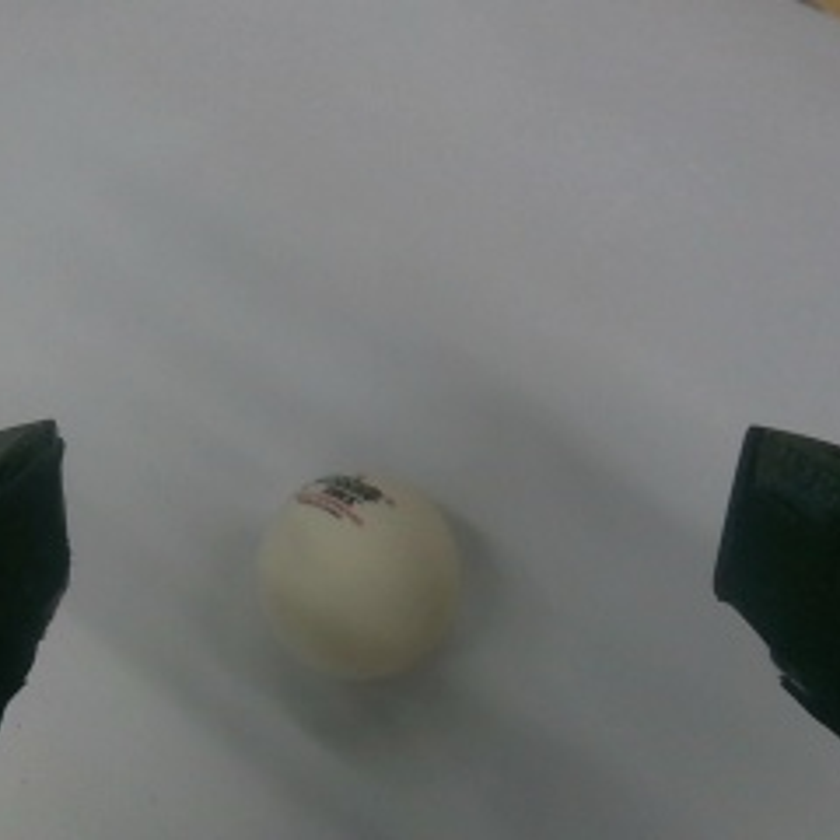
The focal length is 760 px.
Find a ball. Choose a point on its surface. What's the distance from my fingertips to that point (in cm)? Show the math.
Where the fingertips would meet: pixel (374, 464), depth ≈ 11.2 cm
Ball: pixel (362, 579), depth ≈ 13.6 cm
Ahead = object depth − fingertip depth = 13.6 − 11.2 = 2.4 cm
Right of the fingertips ≈ 0.0 cm
Down from the fingertips ≈ 2.2 cm
Distance = √(ahead² + right² + down²) = √(2.4² + 0.0² + 2.2²) = 3.3 cm
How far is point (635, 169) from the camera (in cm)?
22.1
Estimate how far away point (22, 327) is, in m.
0.20
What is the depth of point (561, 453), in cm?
18.7
